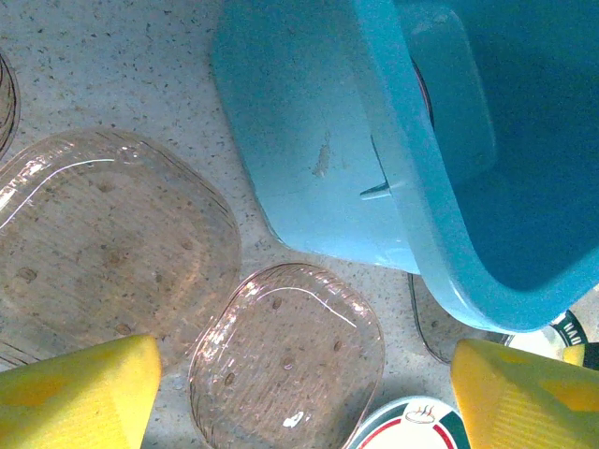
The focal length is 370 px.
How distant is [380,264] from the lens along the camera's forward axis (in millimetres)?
180

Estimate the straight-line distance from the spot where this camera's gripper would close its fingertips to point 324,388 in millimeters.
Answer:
220

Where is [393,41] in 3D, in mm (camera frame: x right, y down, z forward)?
(26, -51, 100)

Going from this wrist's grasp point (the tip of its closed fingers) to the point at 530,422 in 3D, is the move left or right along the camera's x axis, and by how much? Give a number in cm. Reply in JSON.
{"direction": "right", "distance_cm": 3.9}

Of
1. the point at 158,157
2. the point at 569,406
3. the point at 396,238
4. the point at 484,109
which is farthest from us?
the point at 484,109

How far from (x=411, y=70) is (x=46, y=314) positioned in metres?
0.231

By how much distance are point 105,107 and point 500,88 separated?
37.1 centimetres

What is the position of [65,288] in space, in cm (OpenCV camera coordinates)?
(-14.0, 3.9, 21.6)

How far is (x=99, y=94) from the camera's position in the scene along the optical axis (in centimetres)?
23.0

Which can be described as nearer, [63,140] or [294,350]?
[63,140]

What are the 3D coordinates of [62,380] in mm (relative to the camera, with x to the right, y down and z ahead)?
(-46, 30, 69)

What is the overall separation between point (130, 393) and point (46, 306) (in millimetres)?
172

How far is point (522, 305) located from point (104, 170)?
232 millimetres

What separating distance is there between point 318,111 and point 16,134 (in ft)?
0.598

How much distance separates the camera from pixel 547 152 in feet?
1.111

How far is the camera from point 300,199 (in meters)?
0.195

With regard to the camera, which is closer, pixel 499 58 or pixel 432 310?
pixel 432 310

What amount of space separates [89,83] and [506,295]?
254 mm

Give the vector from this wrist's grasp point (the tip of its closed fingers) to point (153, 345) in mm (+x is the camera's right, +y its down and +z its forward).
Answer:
(-38, -4, -2)

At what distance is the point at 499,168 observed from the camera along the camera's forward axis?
1.246 feet

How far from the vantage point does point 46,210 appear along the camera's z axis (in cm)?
21.3

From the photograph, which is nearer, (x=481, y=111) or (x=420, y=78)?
(x=420, y=78)

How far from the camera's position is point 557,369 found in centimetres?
7.1

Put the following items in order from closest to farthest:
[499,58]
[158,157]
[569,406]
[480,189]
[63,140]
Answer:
[569,406] → [63,140] → [158,157] → [480,189] → [499,58]

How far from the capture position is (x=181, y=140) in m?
0.251

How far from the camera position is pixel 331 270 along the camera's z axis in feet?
0.980

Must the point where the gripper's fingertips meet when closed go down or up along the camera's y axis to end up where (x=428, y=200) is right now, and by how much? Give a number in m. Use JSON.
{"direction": "up", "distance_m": 0.041}
